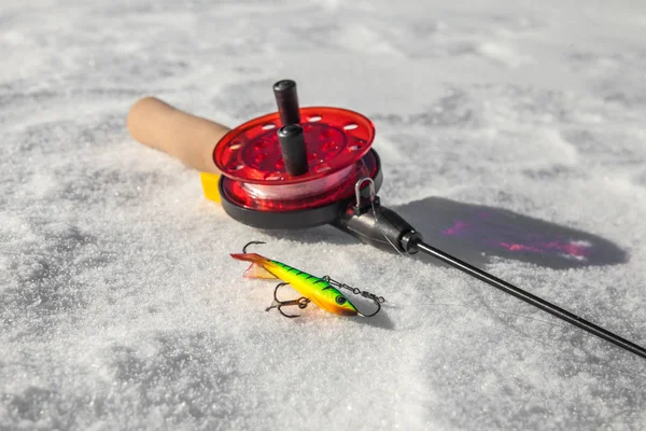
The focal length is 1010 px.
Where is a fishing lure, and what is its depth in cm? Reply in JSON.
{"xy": [304, 287], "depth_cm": 36.5}
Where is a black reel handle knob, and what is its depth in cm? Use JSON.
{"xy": [286, 101], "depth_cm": 39.0}
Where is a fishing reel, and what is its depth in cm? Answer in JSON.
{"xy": [308, 172], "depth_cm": 38.7}
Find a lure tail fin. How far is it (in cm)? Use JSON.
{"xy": [254, 265], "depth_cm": 38.6}
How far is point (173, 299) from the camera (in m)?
0.376
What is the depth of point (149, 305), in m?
0.372
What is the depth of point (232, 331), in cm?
36.0
